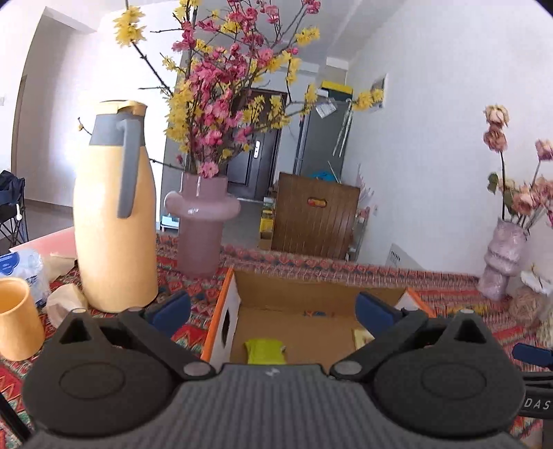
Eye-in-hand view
Between the spot at (446, 302) and the spot at (243, 288), the one that comes first in depth is the spot at (243, 288).
The spot at (462, 128) sits 0.93 metres from the camera.
The spot at (76, 100) is farther from the camera than the spot at (390, 190) by 0.45 metres.
As far as I can tell, the spot at (381, 67) is 1.91 metres from the camera.
